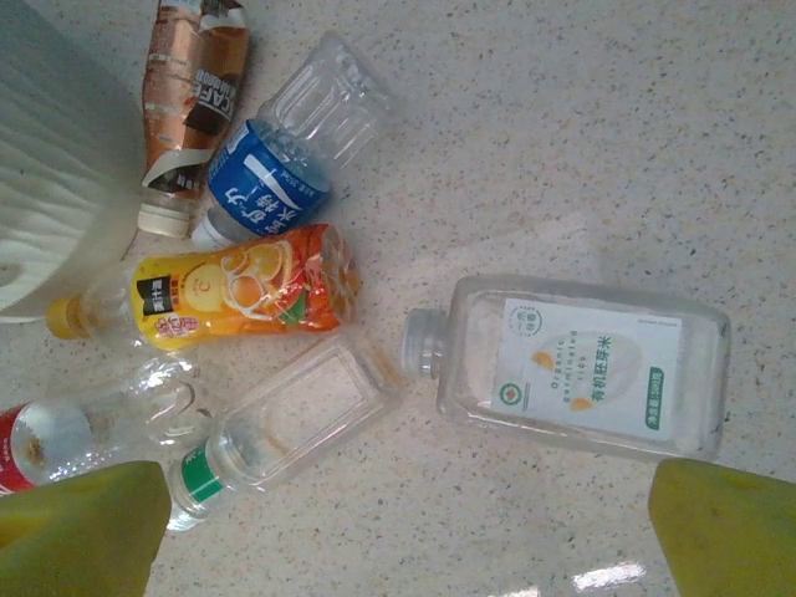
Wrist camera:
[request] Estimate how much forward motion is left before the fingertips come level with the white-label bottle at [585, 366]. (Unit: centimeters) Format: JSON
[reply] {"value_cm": 13.8}
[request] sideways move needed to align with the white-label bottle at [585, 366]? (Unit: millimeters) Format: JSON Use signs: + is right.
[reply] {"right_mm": 92}
